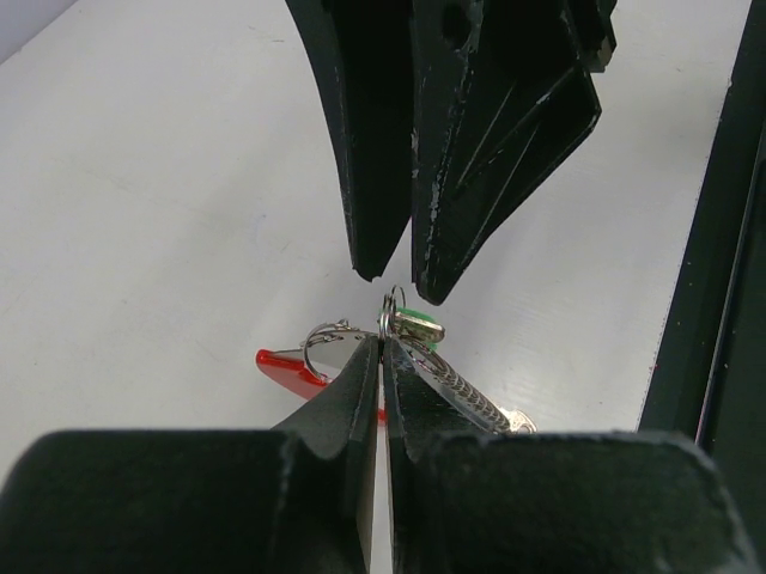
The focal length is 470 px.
Operator: Should the hand be moved left or right to match up with the green key located at (419, 324)?
Robot: right
Operator: Determine the axial distance between the fingertips and the green key located at (419, 324). (in millimeters) Leave out the unit.
Robot: 18
